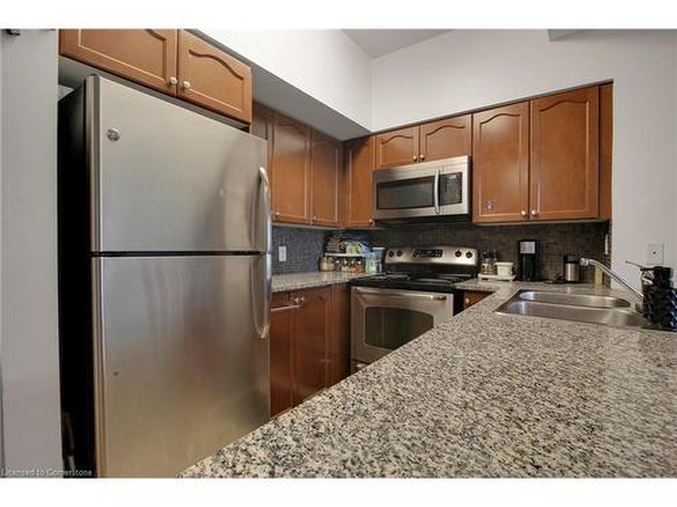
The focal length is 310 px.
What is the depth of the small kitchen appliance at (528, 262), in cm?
216.8
